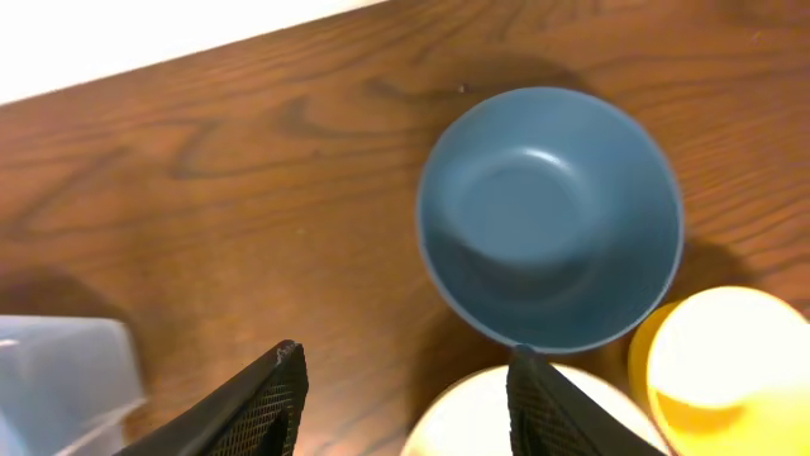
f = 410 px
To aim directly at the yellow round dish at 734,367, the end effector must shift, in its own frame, down.
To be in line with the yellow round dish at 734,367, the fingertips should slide 0.25m to the right.
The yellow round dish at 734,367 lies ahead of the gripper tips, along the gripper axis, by 0.16m.
